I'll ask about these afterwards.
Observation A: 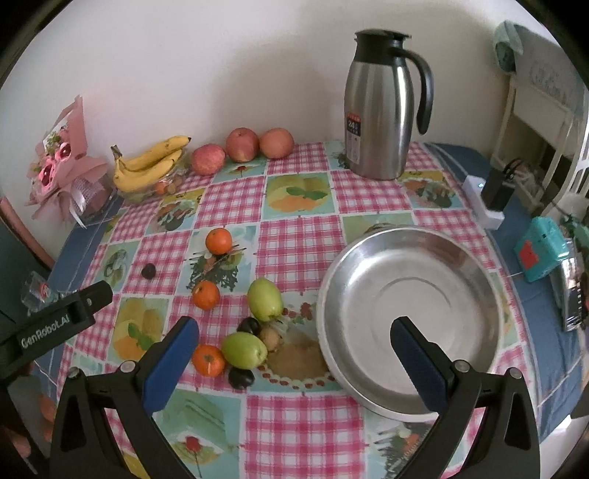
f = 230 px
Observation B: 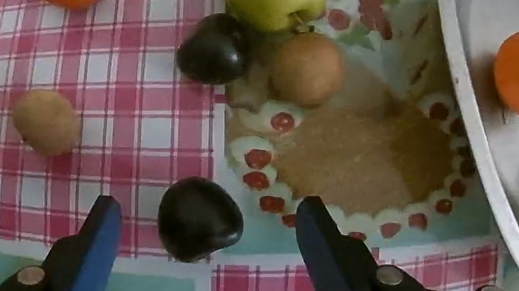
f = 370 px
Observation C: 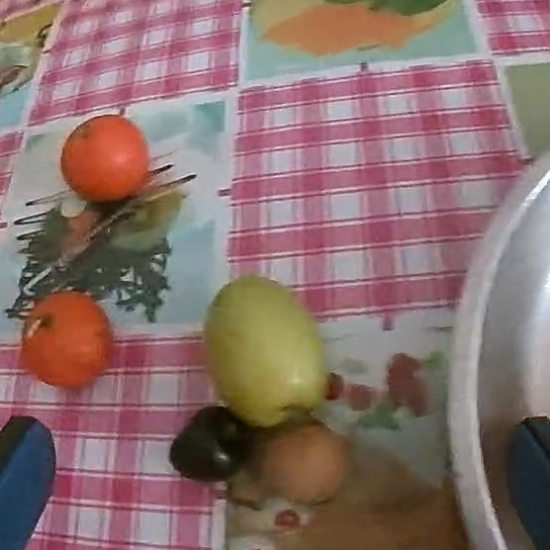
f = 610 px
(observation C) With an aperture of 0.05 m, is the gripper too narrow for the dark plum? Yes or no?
No
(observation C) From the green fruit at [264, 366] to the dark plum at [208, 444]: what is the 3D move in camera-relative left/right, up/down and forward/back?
0.02 m to the left, then 0.03 m down, then 0.01 m forward
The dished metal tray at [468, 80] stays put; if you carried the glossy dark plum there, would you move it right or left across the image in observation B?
Right
